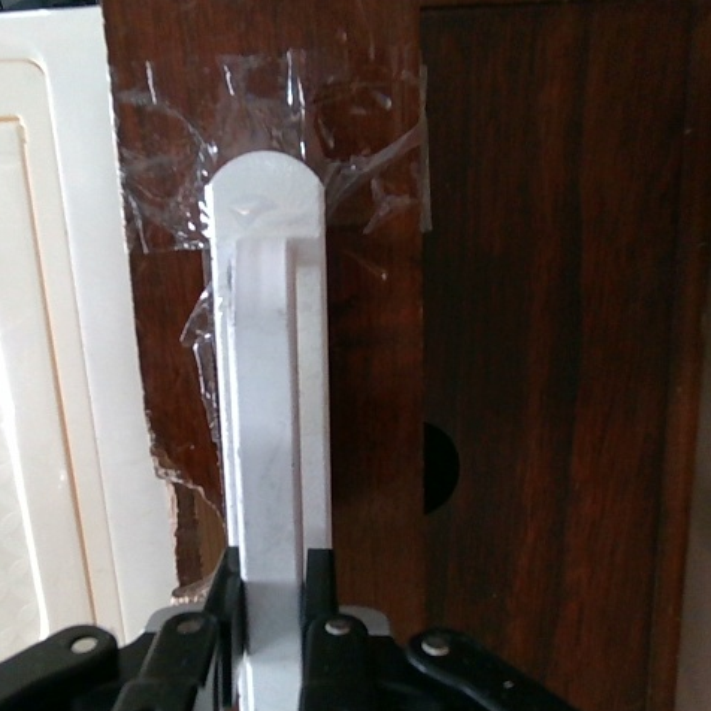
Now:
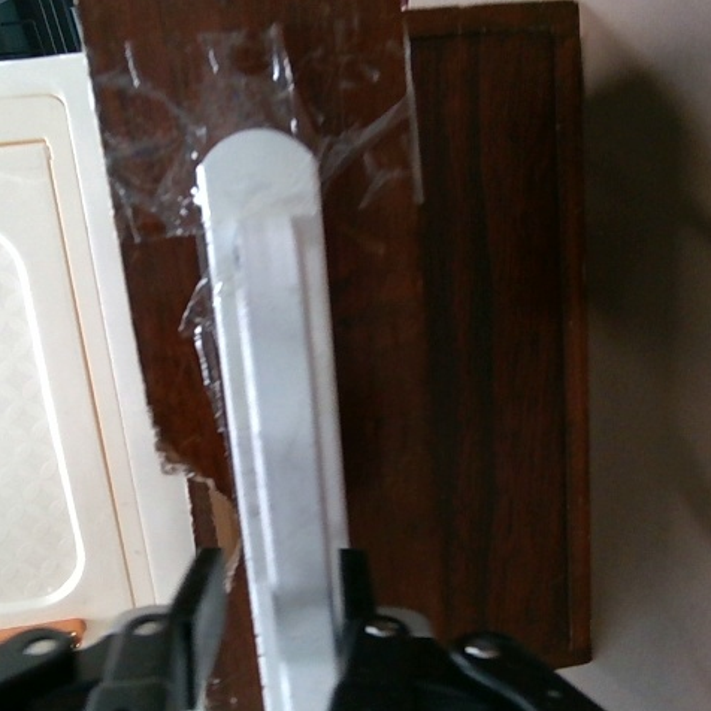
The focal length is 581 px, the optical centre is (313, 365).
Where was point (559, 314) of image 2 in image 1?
[666, 376]
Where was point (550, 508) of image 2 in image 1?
[631, 619]
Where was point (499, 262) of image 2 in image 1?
[593, 305]
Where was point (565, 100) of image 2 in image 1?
[701, 95]
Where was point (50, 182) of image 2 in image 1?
[23, 173]
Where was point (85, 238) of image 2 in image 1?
[64, 245]
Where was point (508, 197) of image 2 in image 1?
[612, 222]
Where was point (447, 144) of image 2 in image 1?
[537, 147]
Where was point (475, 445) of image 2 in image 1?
[542, 535]
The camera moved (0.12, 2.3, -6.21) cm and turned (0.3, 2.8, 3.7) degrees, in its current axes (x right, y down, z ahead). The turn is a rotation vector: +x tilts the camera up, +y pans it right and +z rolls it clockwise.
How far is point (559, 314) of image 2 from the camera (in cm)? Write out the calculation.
Match in image 1: (666, 376)
Lens distortion: small
Without the rotation = (666, 376) rotated by (-0.3, -2.8, -3.7) degrees = (628, 357)
Parallax in x = 628 − 559 = 69 px
Pixels from centre = 628 − 313 = 315 px
Depth = (focal length × move right − pixels from centre × move ahead) ÷ parallax = (581 × 0.12 − 315 × (-6.21)) ÷ 69 = (69.72 − (-1956.15)) ÷ 69 = 2025.87 ÷ 69 = 29.4 cm
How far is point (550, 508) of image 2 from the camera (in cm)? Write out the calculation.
Match in image 1: (631, 619)
Lens distortion: small
Without the rotation = (631, 619) rotated by (-0.3, -2.8, -3.7) degrees = (611, 596)
Parallax in y = 596 − 508 = 88 px
Pixels from centre = 596 − 365 = 231 px
Depth = (focal length × move down − pixels from centre × move ahead) ÷ parallax = (581 × 2.3 − 231 × (-6.21)) ÷ 88 = (1336.3 − (-1434.51)) ÷ 88 = 2770.81 ÷ 88 = 31.5 cm
